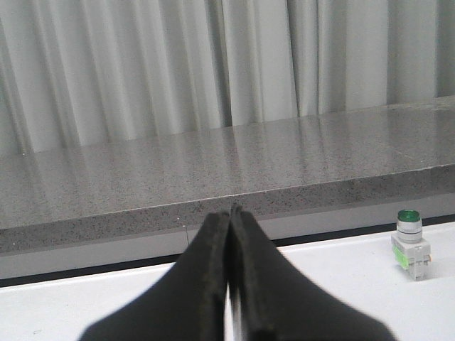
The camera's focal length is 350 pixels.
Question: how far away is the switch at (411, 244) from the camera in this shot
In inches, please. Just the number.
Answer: 16.6

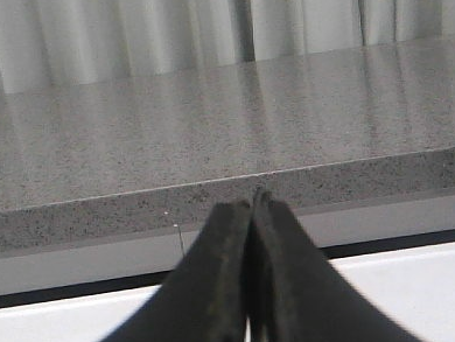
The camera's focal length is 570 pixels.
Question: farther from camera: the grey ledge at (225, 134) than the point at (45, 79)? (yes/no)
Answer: No

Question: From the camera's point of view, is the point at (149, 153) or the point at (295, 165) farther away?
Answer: point at (149, 153)

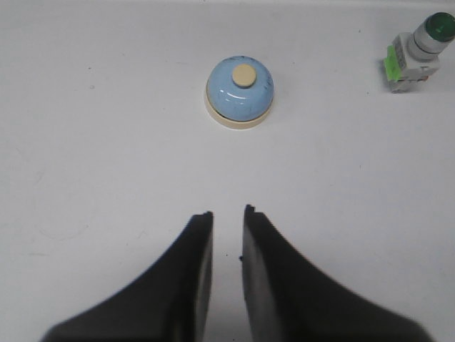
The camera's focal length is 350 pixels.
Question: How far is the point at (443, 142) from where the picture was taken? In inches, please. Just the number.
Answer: 13.2

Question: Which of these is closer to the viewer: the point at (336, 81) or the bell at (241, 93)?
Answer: bell at (241, 93)

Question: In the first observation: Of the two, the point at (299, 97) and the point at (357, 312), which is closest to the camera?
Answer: point at (357, 312)

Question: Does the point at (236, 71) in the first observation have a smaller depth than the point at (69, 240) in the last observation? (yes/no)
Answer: No

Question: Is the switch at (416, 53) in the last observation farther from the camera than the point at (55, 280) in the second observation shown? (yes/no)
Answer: No

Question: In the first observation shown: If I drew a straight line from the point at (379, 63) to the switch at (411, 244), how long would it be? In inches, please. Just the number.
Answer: 32.3

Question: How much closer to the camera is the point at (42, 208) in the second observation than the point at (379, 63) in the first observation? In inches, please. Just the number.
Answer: 22.3

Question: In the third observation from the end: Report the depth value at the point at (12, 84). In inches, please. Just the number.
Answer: 41.4

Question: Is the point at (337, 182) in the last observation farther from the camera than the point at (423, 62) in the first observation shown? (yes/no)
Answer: No

